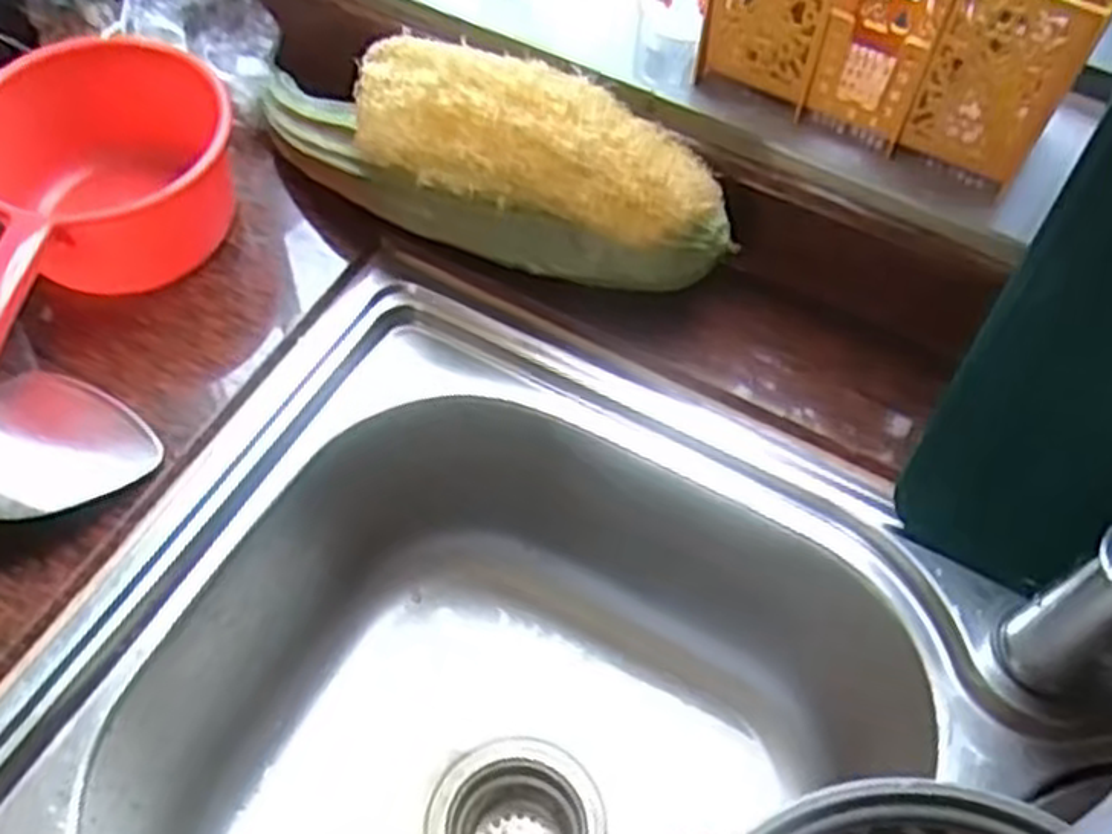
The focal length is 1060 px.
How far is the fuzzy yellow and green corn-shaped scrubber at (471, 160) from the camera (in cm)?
57.7
